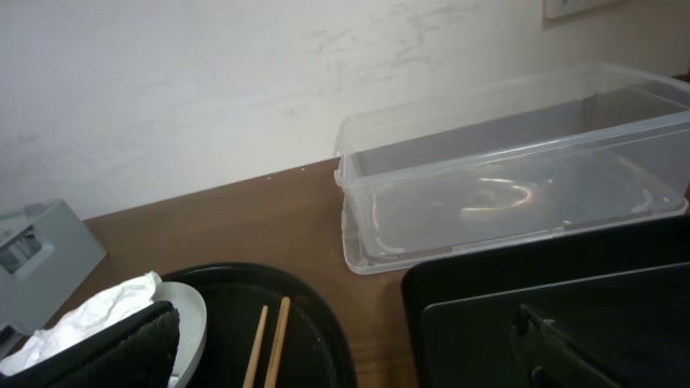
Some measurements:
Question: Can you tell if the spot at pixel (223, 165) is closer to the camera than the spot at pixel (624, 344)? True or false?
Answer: False

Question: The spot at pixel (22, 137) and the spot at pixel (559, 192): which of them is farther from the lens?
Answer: The spot at pixel (22, 137)

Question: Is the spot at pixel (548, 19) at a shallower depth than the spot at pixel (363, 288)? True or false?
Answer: False

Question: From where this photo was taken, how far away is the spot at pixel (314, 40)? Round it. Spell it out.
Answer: Fifty-four centimetres

